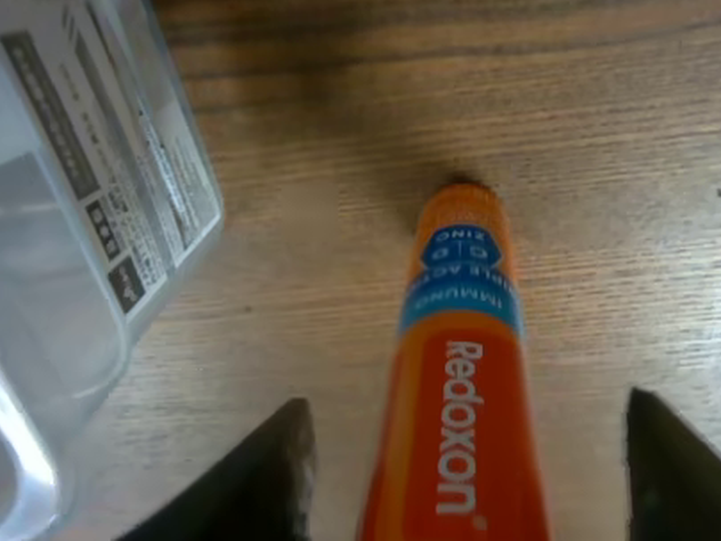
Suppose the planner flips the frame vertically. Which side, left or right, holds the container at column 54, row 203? Left
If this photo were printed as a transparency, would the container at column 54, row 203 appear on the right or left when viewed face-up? Left
